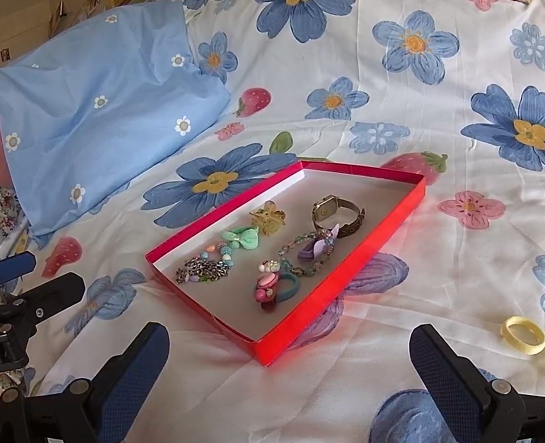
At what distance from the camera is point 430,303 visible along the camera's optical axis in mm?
189

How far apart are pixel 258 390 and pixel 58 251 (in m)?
0.479

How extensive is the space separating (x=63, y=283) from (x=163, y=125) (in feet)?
2.044

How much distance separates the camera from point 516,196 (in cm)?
26.2

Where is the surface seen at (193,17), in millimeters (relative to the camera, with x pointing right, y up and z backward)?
(-271, 689, -773)

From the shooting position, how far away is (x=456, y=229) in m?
0.260

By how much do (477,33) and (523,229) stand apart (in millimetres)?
454

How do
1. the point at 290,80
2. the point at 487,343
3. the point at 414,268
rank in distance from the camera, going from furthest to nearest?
the point at 290,80 > the point at 414,268 > the point at 487,343

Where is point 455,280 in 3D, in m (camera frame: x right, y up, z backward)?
(0.153, -0.047, -0.205)

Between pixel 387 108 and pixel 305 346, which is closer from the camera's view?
pixel 305 346

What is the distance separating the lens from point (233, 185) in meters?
0.487

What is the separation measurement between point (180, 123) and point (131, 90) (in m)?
0.248

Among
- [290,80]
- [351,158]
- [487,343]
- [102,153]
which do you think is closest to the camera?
[487,343]

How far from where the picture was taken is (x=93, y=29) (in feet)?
2.081

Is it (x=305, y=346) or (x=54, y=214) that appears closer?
(x=305, y=346)

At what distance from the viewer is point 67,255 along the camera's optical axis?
0.417 m

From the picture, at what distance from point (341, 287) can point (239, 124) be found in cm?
57.9

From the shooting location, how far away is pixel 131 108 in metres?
0.682

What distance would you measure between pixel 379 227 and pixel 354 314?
88mm

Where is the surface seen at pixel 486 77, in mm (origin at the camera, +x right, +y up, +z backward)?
(420, 300, -410)

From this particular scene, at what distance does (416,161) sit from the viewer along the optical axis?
0.401 m

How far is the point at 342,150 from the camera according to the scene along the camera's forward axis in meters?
0.514

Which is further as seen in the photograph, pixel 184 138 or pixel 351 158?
pixel 184 138
